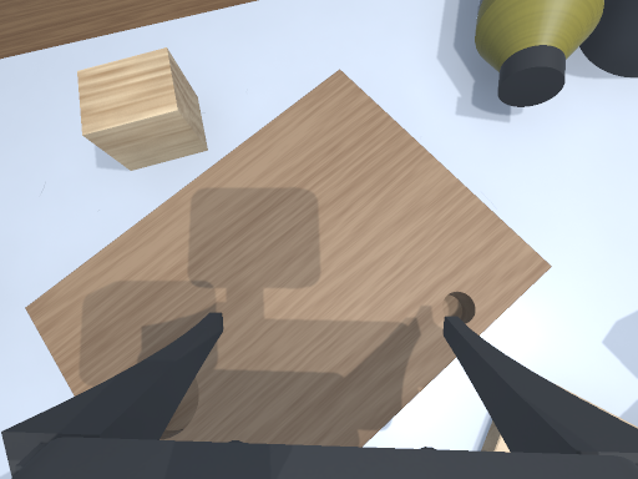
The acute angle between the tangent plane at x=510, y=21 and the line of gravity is 29 deg.
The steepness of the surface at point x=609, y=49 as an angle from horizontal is 83 deg.
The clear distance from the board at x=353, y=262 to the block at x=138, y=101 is 23 millimetres.
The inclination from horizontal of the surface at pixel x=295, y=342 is 0 deg.
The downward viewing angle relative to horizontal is 75 deg.
